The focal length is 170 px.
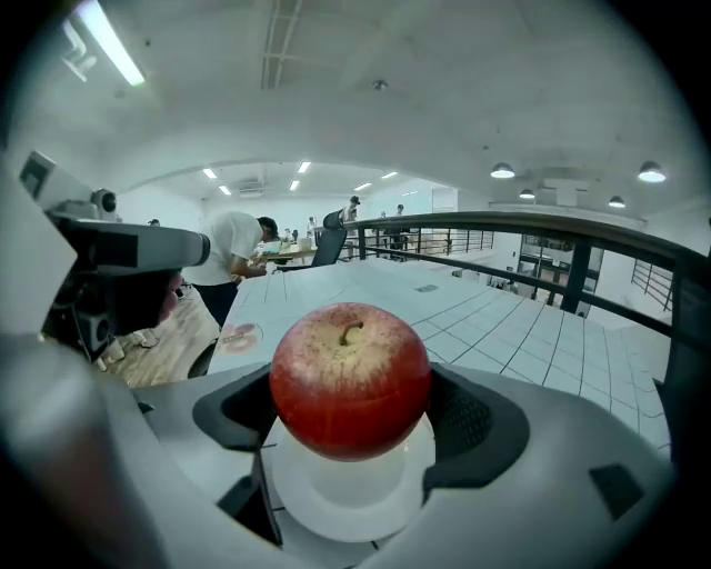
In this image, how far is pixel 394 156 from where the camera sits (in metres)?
2.811

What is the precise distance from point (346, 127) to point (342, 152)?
0.475 metres

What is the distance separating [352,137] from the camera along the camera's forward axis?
239.3 cm

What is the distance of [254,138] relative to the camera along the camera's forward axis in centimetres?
185.0

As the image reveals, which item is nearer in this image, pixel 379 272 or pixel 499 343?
pixel 499 343

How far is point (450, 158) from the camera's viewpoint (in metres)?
3.179

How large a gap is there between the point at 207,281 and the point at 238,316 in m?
0.592

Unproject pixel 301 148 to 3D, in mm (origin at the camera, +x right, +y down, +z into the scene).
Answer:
(-847, -2129, 2198)

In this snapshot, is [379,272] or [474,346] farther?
[379,272]

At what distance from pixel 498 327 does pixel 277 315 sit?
0.524 metres

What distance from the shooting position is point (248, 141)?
1831 millimetres

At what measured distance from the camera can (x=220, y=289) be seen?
0.795m

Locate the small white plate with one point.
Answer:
(346,503)

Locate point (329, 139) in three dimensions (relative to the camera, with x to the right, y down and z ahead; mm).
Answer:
(-422, -2369, 2286)

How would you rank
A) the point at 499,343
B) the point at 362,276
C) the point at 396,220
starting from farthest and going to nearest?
1. the point at 396,220
2. the point at 362,276
3. the point at 499,343

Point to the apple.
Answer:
[350,379]

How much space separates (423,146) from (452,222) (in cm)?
357.4

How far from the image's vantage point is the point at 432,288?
0.528 m

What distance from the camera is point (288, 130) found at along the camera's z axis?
1.992m
